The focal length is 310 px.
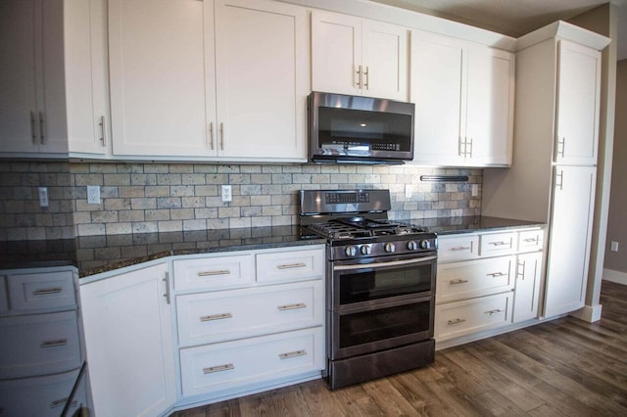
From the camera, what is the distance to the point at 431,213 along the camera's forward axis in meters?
2.88

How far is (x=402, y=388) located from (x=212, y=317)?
122 cm

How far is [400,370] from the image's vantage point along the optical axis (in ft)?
6.66

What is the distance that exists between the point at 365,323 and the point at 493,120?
6.68 ft

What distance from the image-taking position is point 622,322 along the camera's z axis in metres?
2.76

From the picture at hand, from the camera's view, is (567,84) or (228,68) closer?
(228,68)

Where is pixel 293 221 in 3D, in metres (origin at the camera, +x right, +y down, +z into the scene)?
(-0.15, 0.10, 2.37)

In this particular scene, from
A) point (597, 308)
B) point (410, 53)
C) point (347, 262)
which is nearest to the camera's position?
point (347, 262)

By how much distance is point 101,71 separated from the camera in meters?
1.65

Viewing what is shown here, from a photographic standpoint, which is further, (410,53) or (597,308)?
(597,308)

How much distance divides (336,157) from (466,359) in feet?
5.55

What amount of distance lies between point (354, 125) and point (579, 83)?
1.99 meters

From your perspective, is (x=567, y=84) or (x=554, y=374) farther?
(x=567, y=84)

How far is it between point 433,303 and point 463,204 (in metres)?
1.33

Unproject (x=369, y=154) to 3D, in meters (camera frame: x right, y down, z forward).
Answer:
(0.39, -0.38, 2.16)

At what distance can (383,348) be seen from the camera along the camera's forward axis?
198cm

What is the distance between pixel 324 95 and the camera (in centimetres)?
201

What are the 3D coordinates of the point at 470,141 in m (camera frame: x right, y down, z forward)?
(1.30, -0.56, 2.60)

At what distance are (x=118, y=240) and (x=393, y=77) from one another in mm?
2108

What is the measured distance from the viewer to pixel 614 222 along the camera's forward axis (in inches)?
154

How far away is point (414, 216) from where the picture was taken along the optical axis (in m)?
2.79

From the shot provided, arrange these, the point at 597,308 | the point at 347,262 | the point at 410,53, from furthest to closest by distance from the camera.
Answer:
the point at 597,308 > the point at 410,53 > the point at 347,262

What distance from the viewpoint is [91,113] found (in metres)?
1.63
